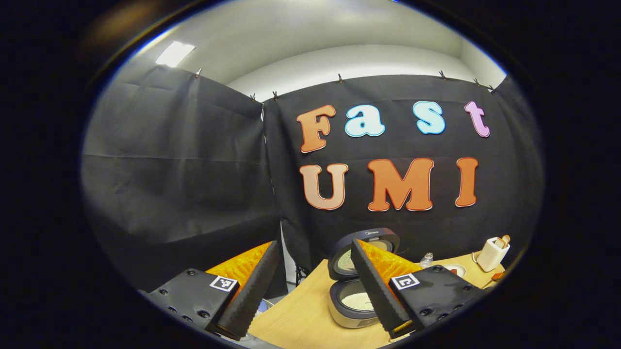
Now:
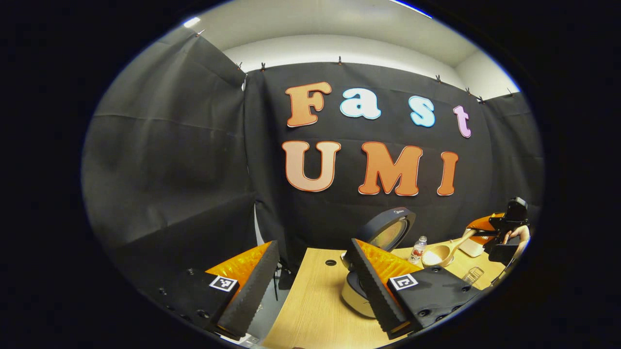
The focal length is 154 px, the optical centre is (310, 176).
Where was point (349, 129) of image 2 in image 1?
[355, 149]
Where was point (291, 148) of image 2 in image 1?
[307, 172]
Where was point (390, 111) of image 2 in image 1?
[395, 123]
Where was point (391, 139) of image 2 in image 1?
[397, 154]
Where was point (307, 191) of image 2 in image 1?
[323, 209]
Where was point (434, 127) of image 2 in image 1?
[445, 132]
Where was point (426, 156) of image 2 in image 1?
[438, 167]
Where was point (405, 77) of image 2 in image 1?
[406, 82]
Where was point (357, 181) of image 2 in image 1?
[367, 199]
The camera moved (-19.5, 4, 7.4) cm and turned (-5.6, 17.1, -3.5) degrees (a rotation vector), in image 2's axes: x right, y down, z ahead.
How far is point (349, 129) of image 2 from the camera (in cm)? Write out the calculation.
Match in image 1: (355, 149)
Lens distortion: too large to triangulate
Estimated depth ≈ 78.1 cm
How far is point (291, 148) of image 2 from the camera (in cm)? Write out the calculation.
Match in image 1: (307, 172)
Lens distortion: small
Corrected for the turn = (307, 172) rotated by (5.6, -17.1, 3.5) degrees = (260, 154)
Shift in x = 260 - 291 = -31 px
Pixels from centre = 260 - 310 = -50 px
Depth = (focal length × move right - pixels from centre × move ahead) / shift = (154 × (-19.5) - (-50) × 7.4) / (-31) = (-3003 - (-370)) / (-31) = -2633 / (-31) = 84.9 cm
